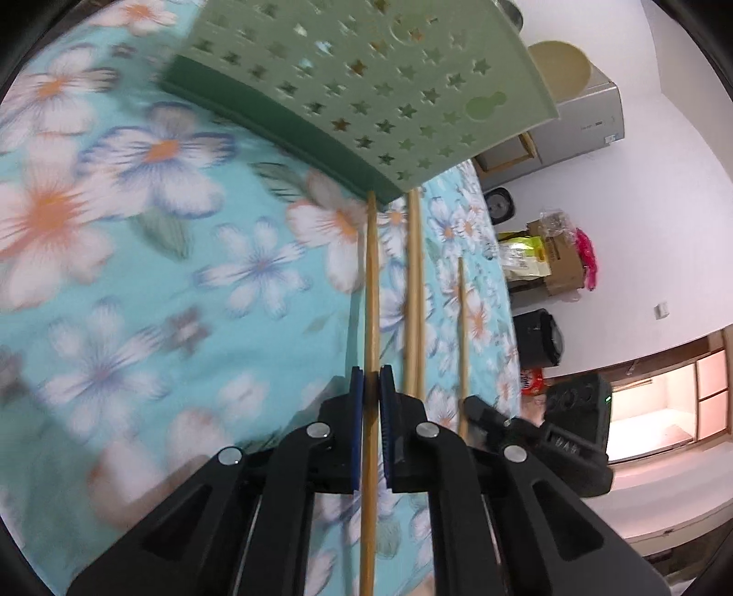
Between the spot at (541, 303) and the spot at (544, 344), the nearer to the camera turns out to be the spot at (544, 344).
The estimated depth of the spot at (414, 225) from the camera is 21 centimeters.
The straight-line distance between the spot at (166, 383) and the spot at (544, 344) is 183 centimeters.
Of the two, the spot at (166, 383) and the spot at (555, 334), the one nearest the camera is the spot at (166, 383).
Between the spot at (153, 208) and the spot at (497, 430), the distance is 26 centimeters.
